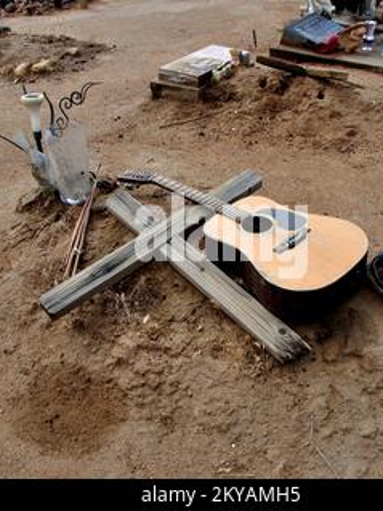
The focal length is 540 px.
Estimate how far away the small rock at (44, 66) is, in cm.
708.6
